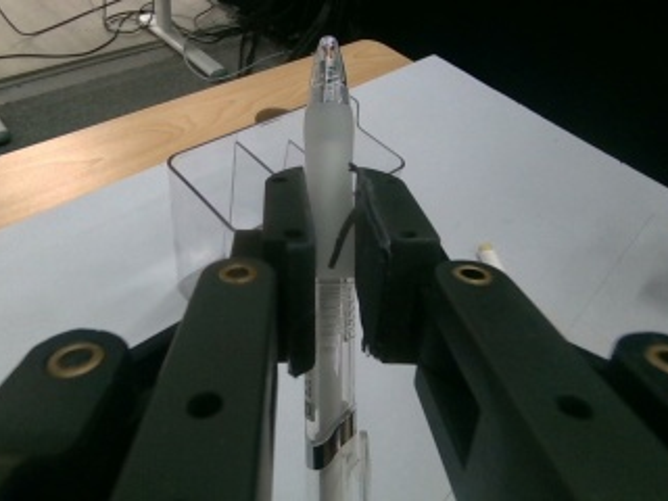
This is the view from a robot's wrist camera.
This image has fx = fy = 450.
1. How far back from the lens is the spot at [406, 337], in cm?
roughly 9.0 centimetres
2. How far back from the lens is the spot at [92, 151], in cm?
roughly 37.3 centimetres
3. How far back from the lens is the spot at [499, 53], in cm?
roughly 109.9 centimetres
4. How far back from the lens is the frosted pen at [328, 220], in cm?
roughly 10.3 centimetres
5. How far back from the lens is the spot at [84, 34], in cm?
roughly 160.4 centimetres
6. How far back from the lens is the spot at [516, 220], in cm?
roughly 40.1 centimetres
